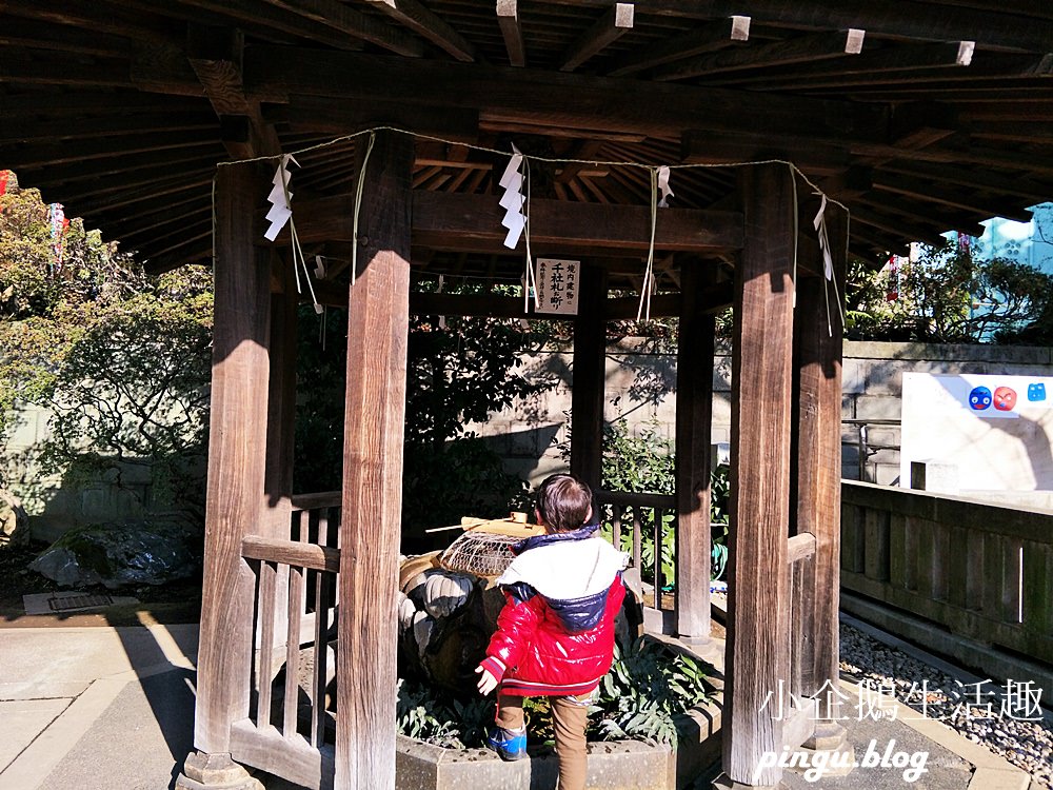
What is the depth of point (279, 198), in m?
3.494
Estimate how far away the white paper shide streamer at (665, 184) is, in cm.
363.9
